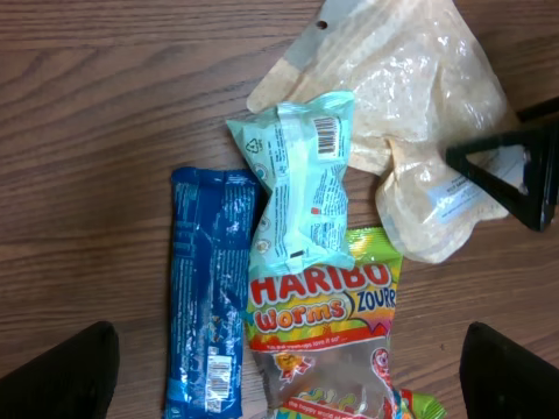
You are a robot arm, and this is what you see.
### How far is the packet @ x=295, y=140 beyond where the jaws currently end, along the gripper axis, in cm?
16.1

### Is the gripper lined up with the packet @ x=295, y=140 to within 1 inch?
Yes.

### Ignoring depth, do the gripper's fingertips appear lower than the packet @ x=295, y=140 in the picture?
Yes.

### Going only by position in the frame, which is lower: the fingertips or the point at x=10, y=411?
The point at x=10, y=411.

